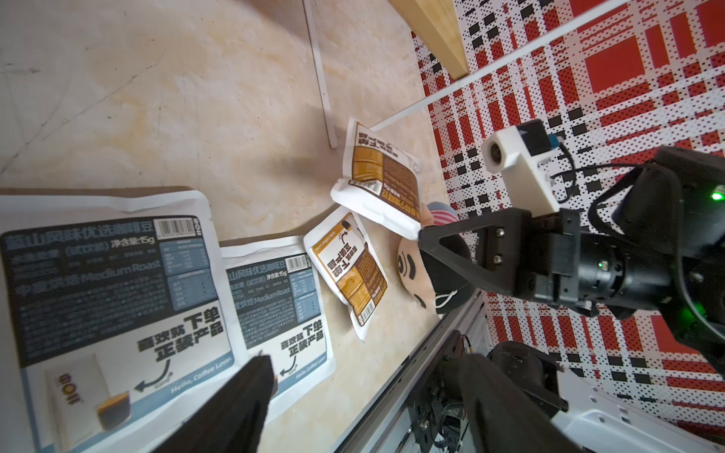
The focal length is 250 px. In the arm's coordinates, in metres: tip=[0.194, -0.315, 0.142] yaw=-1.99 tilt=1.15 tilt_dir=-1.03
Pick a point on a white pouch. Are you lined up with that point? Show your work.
White pouch: at (338, 246)
Where the gripper would land if lowered vertically: (223, 352)
Offset right in the image ≈ 0.095 m
Offset up in the image ≈ 0.087 m
Image right, in the arm's axes = (cos(yaw), sin(yaw)) = (cos(-1.99), sin(-1.99)) = (-0.407, -0.913)
Image up, in the arm's axes = (-sin(yaw), cos(yaw)) = (0.913, -0.407)
Move = offset right × image right + offset up × image up = 0.095 × (-0.407, -0.913) + 0.087 × (0.913, -0.407) = (0.041, -0.122) m
New position = tip + move = (0.194, -0.315) + (0.041, -0.122) = (0.235, -0.437) m
Length of the move = √(0.041² + (-0.122)²) = 0.129 m
Lined up (within 0.02 m)? 0.129 ≥ 0.02, so no
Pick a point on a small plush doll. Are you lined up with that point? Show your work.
Small plush doll: at (436, 287)
Where the gripper would land if lowered vertically: (223, 352)
Offset right in the image ≈ 0.219 m
Offset up in the image ≈ 0.058 m
Image right, in the arm's axes = (cos(yaw), sin(yaw)) = (cos(-1.99), sin(-1.99)) = (-0.407, -0.913)
Image up, in the arm's axes = (-sin(yaw), cos(yaw)) = (0.913, -0.407)
Move = offset right × image right + offset up × image up = 0.219 × (-0.407, -0.913) + 0.058 × (0.913, -0.407) = (-0.036, -0.224) m
New position = tip + move = (0.194, -0.315) + (-0.036, -0.224) = (0.158, -0.539) m
Length of the move = √((-0.036)² + (-0.224)²) = 0.227 m
Lined up (within 0.02 m)? 0.227 ≥ 0.02, so no
